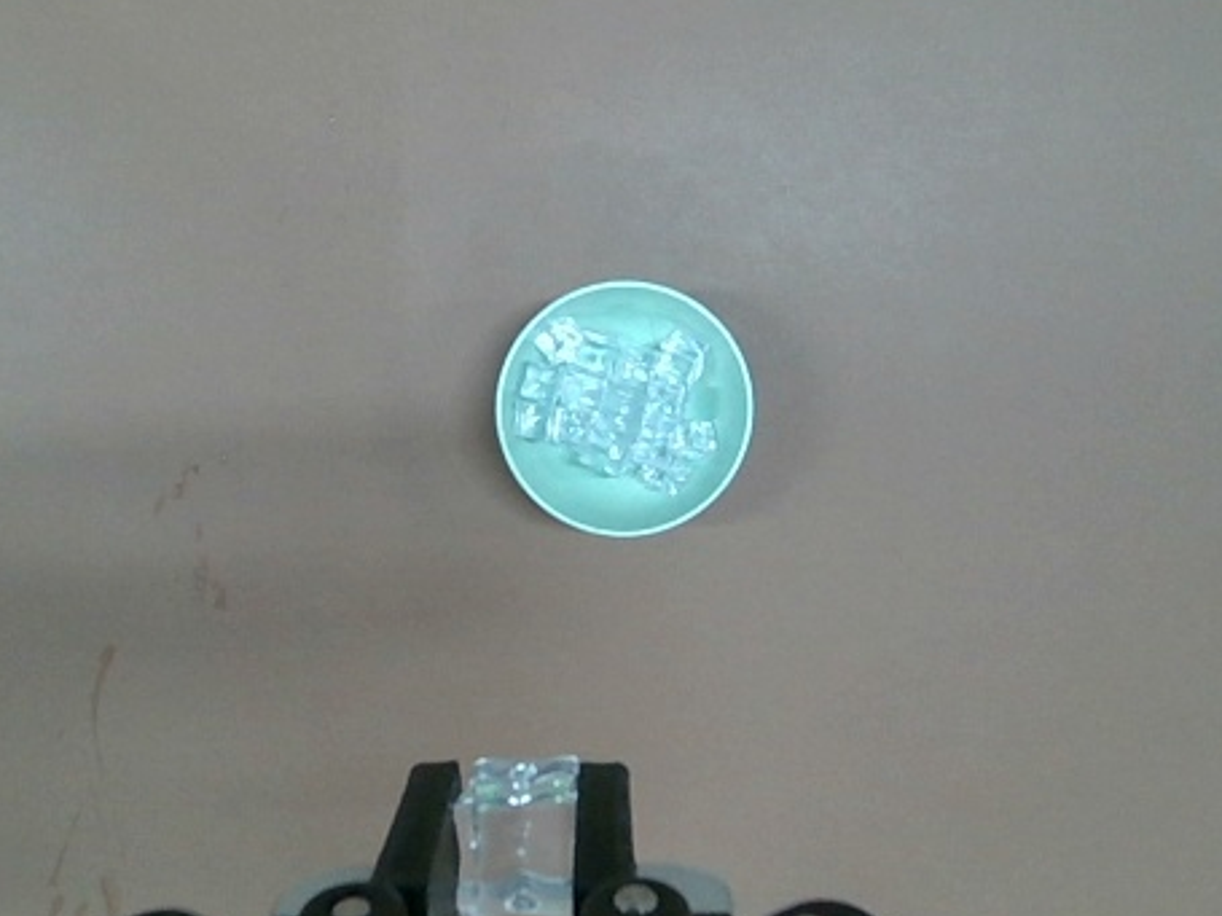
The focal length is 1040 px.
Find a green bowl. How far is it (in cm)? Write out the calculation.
Pixel: (637, 310)
Edges: (498, 408), (753, 408)
Size in the image = 753 − 498 = 255 px
True size ≈ 13.5 cm
Distance from the camera = focal length × true size / size in the image = 1040 × 13.5 / 255 = 55.1 cm
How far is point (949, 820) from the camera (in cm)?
63.1
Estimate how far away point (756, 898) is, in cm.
63.8
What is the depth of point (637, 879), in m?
0.12
